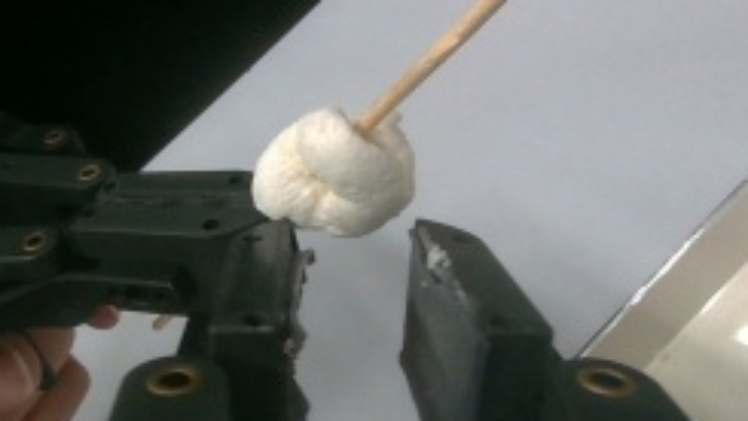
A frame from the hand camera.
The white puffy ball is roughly 3 cm across.
